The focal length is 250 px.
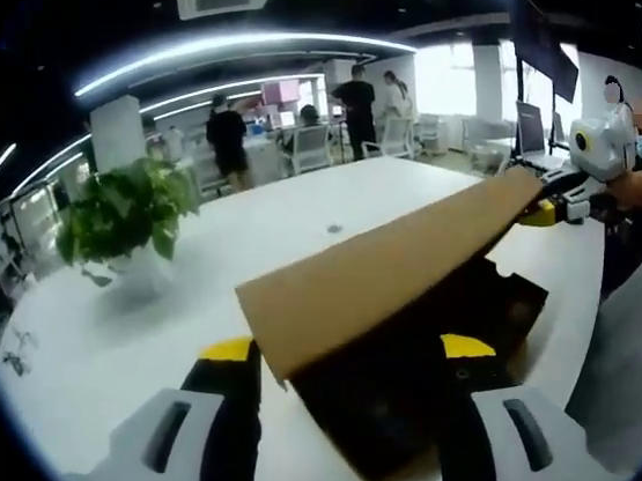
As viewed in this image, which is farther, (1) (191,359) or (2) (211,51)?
(2) (211,51)

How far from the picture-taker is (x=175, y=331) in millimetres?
366

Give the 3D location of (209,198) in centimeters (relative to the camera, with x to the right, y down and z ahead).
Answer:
(-146.6, -53.2, 294.0)

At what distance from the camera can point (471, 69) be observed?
334.0 centimetres

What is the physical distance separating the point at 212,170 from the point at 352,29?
3800mm

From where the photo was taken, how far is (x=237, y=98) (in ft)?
15.71

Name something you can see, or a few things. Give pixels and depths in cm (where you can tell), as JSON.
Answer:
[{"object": "white bench", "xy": [258, 232], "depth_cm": 65.7}, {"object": "shoe box", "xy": [432, 406]}, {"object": "potted plant", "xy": [125, 215]}]

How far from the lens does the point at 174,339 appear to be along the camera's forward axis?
1.139 feet

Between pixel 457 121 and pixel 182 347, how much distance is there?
18.098 feet

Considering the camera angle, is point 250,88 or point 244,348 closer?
point 244,348

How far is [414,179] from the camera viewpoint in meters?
0.88

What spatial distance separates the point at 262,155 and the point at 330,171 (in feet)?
6.88

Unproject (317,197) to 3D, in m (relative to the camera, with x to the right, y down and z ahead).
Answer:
(-0.013, -0.150, 0.838)

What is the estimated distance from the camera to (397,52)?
4.50 metres

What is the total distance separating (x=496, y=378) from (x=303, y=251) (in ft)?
1.62

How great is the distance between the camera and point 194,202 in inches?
21.10

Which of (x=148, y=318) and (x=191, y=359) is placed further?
(x=148, y=318)

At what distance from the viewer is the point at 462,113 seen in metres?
3.97
